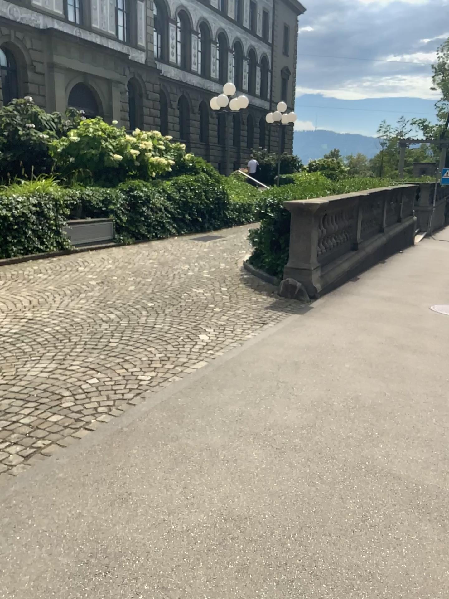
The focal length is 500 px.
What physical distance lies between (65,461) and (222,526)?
944 millimetres

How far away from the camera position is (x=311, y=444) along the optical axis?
2.91 m

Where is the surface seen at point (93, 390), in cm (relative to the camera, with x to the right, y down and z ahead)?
(-93, 70, 356)

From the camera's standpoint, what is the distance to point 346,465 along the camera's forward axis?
2695 mm

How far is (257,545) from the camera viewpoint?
6.75 feet

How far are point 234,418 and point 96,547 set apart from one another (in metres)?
1.34

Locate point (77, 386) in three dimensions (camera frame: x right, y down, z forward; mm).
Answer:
(-1064, 677, 3623)

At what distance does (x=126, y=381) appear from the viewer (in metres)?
3.74

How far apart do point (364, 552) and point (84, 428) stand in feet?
5.69

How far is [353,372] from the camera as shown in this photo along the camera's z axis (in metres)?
4.14

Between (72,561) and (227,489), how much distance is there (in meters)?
0.79

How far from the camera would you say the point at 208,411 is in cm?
328

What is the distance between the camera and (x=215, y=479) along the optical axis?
2.50 meters

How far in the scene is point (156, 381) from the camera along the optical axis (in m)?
3.77

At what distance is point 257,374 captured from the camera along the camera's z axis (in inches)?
157

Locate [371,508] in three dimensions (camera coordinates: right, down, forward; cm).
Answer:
(70, 101, 234)

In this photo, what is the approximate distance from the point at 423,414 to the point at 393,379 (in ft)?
2.03

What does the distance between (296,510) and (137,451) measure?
932 millimetres
